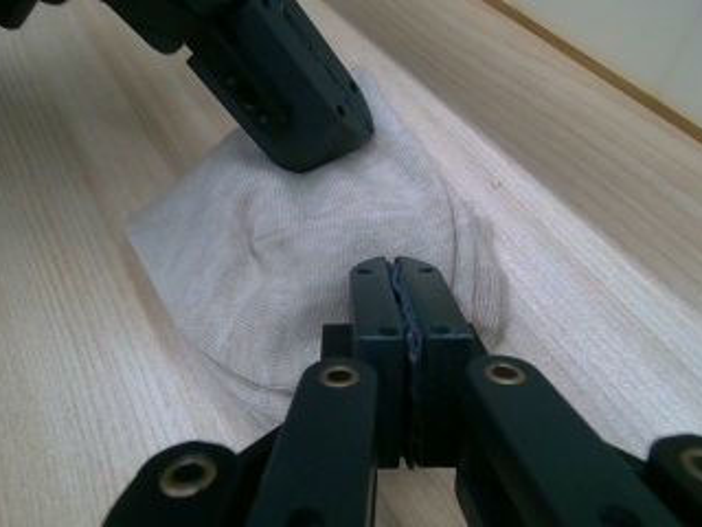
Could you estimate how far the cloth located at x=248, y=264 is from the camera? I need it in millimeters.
103 millimeters

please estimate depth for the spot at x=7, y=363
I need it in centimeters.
13.1 centimeters

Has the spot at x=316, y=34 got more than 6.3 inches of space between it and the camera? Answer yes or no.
No

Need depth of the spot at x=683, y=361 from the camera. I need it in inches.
4.3 inches

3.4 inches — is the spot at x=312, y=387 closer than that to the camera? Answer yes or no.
Yes

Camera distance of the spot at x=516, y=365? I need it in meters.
0.066 meters

